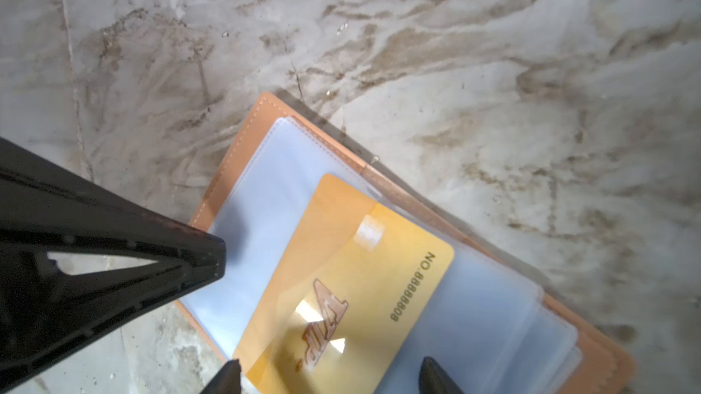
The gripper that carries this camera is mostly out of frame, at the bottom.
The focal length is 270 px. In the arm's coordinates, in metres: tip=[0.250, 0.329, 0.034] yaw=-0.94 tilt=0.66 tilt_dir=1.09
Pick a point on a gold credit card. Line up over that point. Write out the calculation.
Gold credit card: pixel (361, 267)
Going straight down, the gripper lands at: (336, 370)
Gap right in the image ≈ 0.010 m
Gap up in the image ≈ 0.035 m
Image right, in the arm's axes = (cos(yaw), sin(yaw)) = (cos(-0.94), sin(-0.94)) = (0.590, -0.808)
Image up, in the arm's axes = (-sin(yaw), cos(yaw)) = (0.808, 0.590)
Move = gap right × image right + gap up × image up = 0.010 × (0.590, -0.808) + 0.035 × (0.808, 0.590) = (0.034, 0.013) m
Goal = tip + move = (0.250, 0.329) + (0.034, 0.013) = (0.284, 0.342) m
Distance to move = √(0.034² + 0.013²) = 0.036 m
Already lined up (within 0.02 m)? 0.036 ≥ 0.02, so no
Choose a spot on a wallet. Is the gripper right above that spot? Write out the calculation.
Wallet: pixel (545, 371)
Going straight down, the gripper lands at: (336, 370)
Gap right in the image ≈ 0.066 m
Gap up in the image ≈ 0.005 m
Image right, in the arm's axes = (cos(yaw), sin(yaw)) = (cos(-0.94), sin(-0.94)) = (0.590, -0.808)
Image up, in the arm's axes = (-sin(yaw), cos(yaw)) = (0.808, 0.590)
Move = gap right × image right + gap up × image up = 0.066 × (0.590, -0.808) + 0.005 × (0.808, 0.590) = (0.043, -0.050) m
Goal = tip + move = (0.250, 0.329) + (0.043, -0.050) = (0.293, 0.279) m
Distance to move = √(0.043² + (-0.050)²) = 0.066 m
Lined up (within 0.02 m)? 0.066 ≥ 0.02, so no
